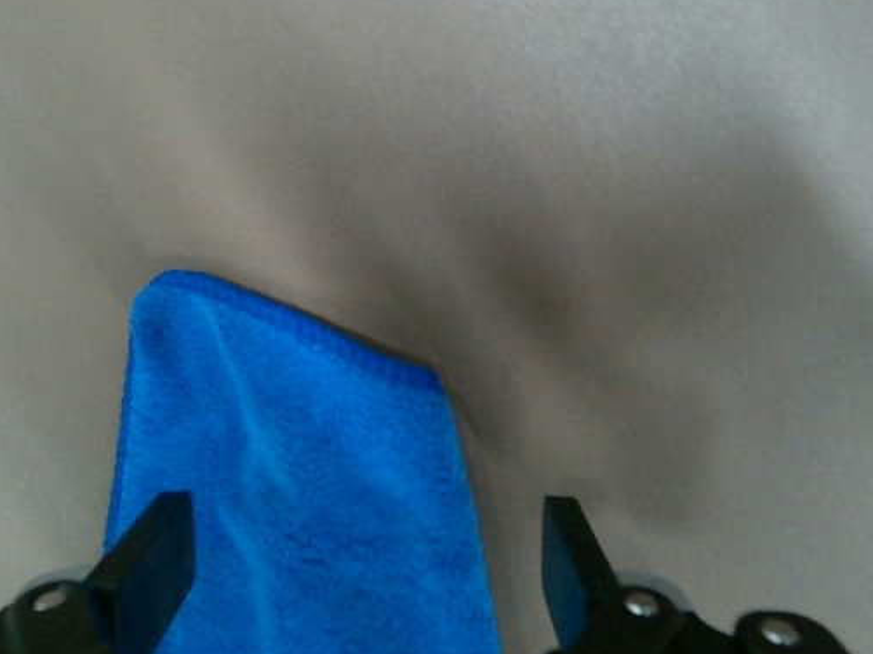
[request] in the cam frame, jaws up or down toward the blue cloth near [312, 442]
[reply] Go up.
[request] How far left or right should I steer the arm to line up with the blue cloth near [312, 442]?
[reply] My estimate is 0.016 m left.
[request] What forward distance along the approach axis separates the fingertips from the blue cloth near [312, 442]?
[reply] 0.009 m in the pointing direction.
